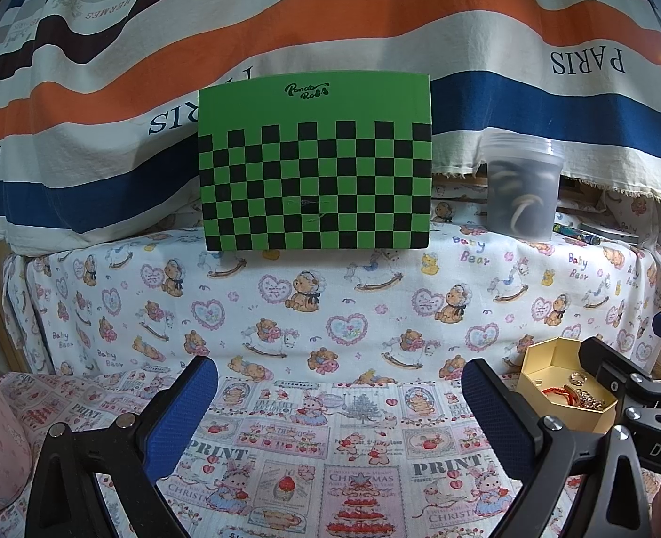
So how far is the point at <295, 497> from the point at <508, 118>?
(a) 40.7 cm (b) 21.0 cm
(a) 40.7 cm
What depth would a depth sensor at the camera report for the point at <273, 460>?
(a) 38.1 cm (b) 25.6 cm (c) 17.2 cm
(c) 17.2 cm
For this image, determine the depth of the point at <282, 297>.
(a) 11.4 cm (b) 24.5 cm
(b) 24.5 cm
